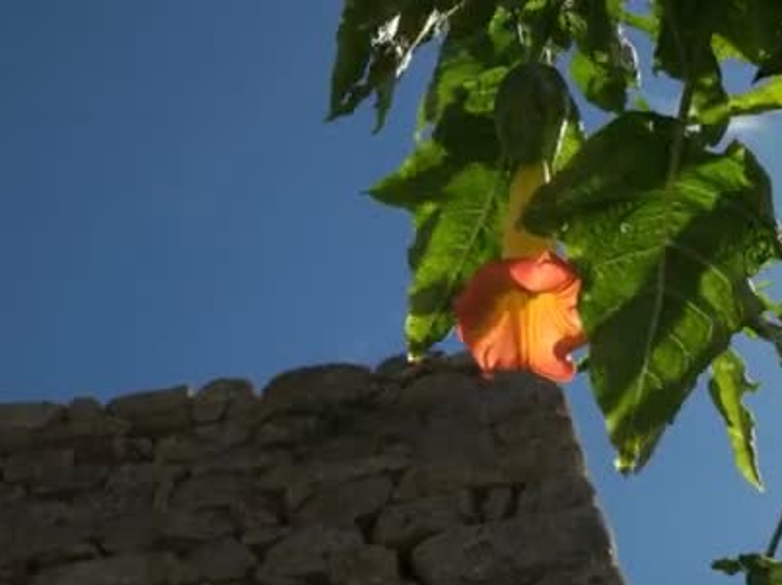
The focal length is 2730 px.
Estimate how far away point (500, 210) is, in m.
1.584
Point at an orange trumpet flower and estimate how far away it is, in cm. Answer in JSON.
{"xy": [522, 298], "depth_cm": 159.5}
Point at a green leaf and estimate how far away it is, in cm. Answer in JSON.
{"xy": [658, 265], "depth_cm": 146.9}
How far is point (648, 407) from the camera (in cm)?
146.3
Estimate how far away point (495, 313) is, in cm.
157.5
